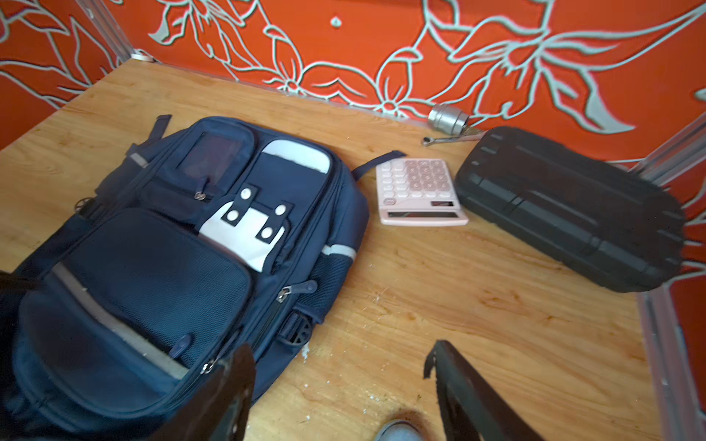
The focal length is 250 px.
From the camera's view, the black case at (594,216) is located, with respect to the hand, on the right.
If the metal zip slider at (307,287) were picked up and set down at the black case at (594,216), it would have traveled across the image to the right.
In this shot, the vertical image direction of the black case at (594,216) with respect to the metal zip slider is up.
